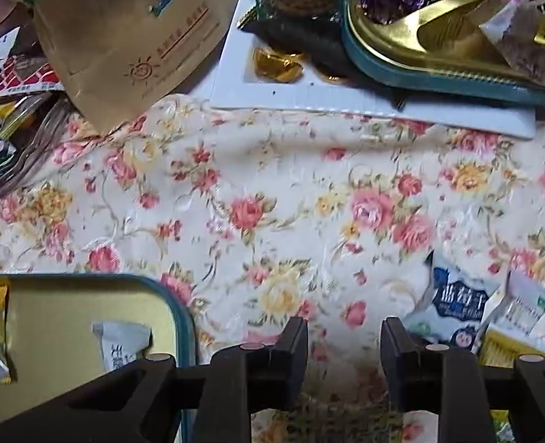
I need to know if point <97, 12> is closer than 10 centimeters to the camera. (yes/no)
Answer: No
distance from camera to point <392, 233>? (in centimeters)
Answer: About 26.0 centimeters
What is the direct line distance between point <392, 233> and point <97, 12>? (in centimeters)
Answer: About 23.9 centimeters
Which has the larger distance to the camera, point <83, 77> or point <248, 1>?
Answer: Point <248, 1>
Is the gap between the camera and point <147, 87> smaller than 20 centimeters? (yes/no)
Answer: No
